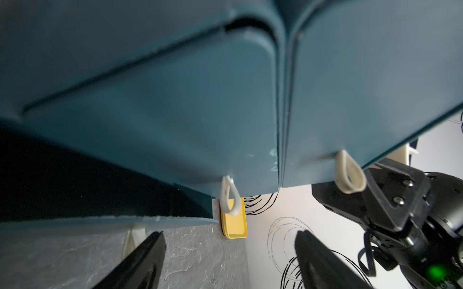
- up or down in the cam view to aim at the pale loop handle located at (227, 181)
- Up
- Along the approach axis only, how far from the fingertips to the pale loop handle located at (227, 181)?
- Approx. 2.6cm
